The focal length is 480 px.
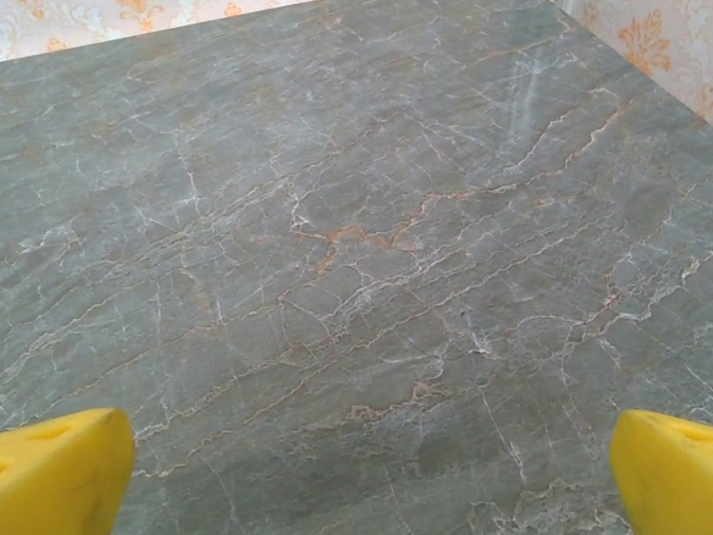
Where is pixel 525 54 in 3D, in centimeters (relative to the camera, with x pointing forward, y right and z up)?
(30.4, 11.1, 14.0)

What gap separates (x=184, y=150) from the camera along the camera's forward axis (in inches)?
10.67

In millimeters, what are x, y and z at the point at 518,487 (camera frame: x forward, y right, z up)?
(147, 50, -68)

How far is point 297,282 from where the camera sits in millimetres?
205

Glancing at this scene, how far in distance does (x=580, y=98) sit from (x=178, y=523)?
28.3 cm

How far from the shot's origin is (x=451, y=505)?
14.6cm

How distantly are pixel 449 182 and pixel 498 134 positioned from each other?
4.8cm

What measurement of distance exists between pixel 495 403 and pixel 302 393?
0.068 m

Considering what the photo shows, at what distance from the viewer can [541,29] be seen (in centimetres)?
32.4

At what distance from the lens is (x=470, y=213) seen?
22.1 centimetres

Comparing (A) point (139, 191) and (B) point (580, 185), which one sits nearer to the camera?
(B) point (580, 185)

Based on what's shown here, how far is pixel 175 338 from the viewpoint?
0.193m

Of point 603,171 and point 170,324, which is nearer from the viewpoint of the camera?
point 170,324

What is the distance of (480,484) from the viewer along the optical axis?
149 mm

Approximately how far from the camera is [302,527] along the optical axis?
0.480 feet

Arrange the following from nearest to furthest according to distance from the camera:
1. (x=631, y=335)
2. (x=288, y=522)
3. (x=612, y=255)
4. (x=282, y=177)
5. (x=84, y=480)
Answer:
(x=84, y=480)
(x=288, y=522)
(x=631, y=335)
(x=612, y=255)
(x=282, y=177)

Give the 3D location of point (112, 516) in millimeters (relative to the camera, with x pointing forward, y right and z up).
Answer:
(91, -46, -46)

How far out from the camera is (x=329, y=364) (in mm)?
179

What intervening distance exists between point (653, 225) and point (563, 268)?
50mm

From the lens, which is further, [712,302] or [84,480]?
[712,302]

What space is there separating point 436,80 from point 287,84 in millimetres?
95

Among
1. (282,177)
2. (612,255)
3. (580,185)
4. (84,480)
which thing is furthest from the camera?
(282,177)

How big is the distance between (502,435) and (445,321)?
0.154 ft
